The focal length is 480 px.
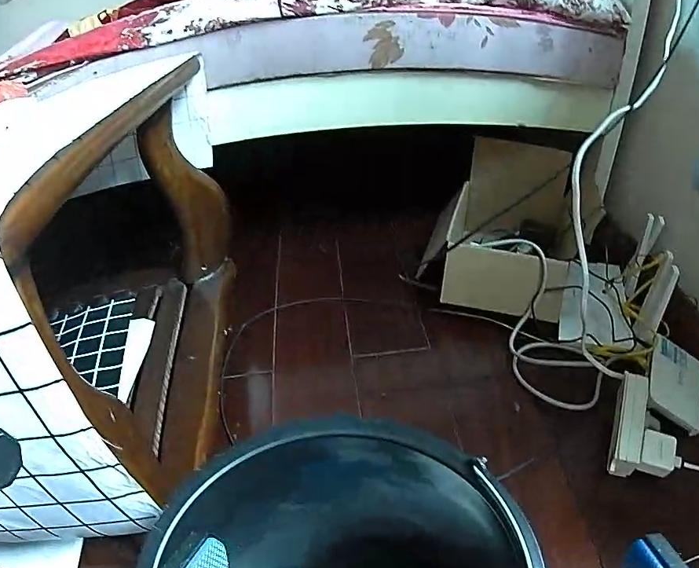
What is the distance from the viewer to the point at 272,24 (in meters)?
0.65

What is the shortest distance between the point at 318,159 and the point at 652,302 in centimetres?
75.3

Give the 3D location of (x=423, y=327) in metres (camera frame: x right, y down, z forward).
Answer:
(0.115, 0.068, 0.743)

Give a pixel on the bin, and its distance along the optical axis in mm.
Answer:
(502, 511), 246 mm

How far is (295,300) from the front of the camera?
824 mm

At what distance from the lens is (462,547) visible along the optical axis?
11.97 inches

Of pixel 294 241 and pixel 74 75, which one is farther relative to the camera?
pixel 294 241

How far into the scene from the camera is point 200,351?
24.02 inches

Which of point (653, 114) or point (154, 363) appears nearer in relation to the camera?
point (154, 363)

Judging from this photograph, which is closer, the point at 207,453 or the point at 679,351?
the point at 207,453

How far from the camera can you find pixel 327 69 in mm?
705

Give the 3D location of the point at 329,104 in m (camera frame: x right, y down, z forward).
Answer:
(-0.039, -0.291, 0.744)

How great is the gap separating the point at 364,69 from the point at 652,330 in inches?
23.31

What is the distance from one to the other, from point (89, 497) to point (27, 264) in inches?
6.96

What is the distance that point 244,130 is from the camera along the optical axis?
0.75 m

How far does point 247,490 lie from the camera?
307 millimetres

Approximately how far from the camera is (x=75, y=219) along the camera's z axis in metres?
0.76

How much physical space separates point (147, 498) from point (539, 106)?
813mm
